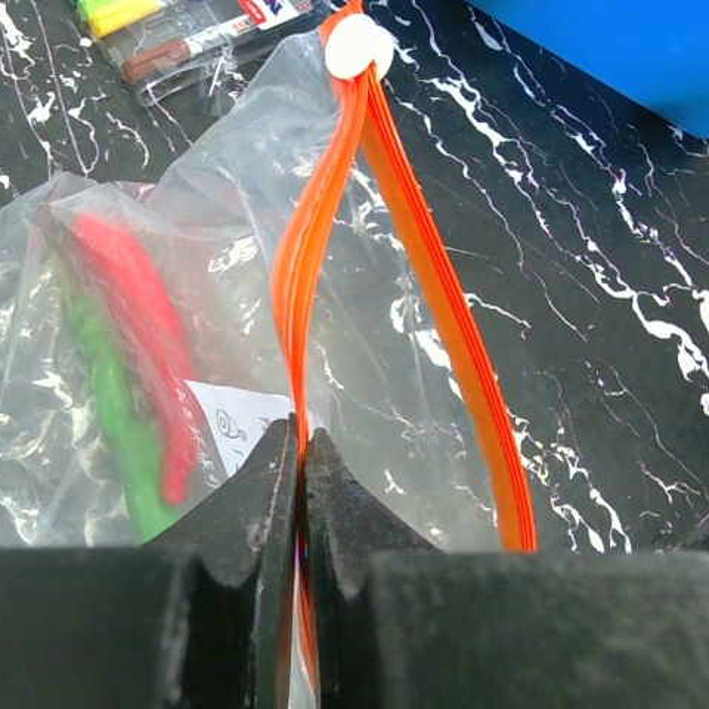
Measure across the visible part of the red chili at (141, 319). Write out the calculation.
Actual span ≈ 13.6 cm
Opposite edges: (109, 224), (192, 470)
Span in pixels = √((192 - 109)² + (470 - 224)²) = 260 px
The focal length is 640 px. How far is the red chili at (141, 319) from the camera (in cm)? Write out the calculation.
Depth = focal length × actual span / span in pixels = 640 × 13.6 / 260 = 33.5 cm
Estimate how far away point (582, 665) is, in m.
0.030
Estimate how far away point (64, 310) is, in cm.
32.9
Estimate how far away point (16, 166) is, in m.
0.344
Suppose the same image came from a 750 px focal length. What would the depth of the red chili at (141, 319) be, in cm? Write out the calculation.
Depth = focal length × actual span / span in pixels = 750 × 13.6 / 260 = 39.2 cm
